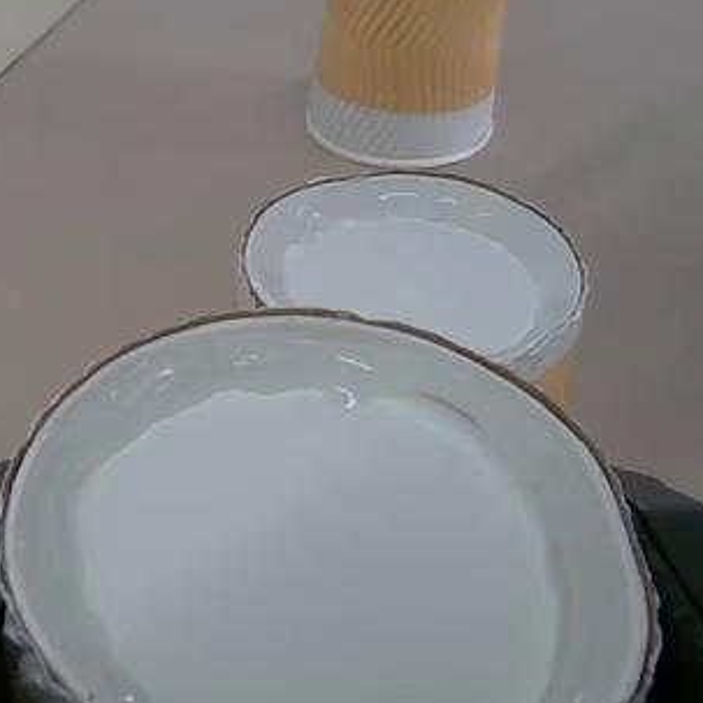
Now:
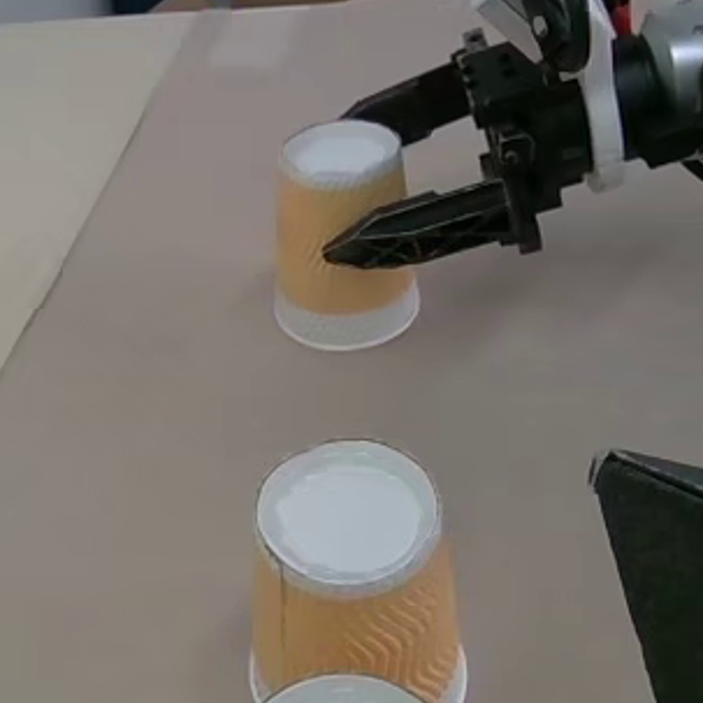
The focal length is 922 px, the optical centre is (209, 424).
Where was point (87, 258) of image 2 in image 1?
[58, 53]
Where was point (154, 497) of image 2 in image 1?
[91, 321]
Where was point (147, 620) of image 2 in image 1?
hidden
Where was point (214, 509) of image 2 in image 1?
hidden
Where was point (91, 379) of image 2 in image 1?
[35, 177]
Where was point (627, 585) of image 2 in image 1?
on the gripper
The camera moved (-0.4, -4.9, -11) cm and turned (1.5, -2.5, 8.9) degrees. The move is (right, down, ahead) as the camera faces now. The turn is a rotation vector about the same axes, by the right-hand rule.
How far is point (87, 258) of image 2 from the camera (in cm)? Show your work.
Same point in image 1: (58, 53)
Lens distortion: small
Without the rotation = (58, 53) rotated by (-1.5, 2.5, -8.9) degrees = (48, 107)
Shift in y = 107 - 258 = -151 px
Pixels from centre = 107 - 424 = -317 px
Depth = (focal length × move down - pixels from centre × move ahead) / shift = (922 × (-4.9) - (-317) × (-11)) / (-151) = (-4517.8 - 3487) / (-151) = -8004.8 / (-151) = 53.0 cm
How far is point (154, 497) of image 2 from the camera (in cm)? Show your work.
Same point in image 1: (91, 321)
Lens distortion: small
Without the rotation = (91, 321) rotated by (-1.5, 2.5, -8.9) degrees = (119, 362)
Shift in y = 362 - 497 = -135 px
Pixels from centre = 362 - 424 = -62 px
Depth = (focal length × move down - pixels from centre × move ahead) / shift = (922 × (-4.9) - (-62) × (-11)) / (-135) = (-4517.8 - 682) / (-135) = -5199.8 / (-135) = 38.5 cm
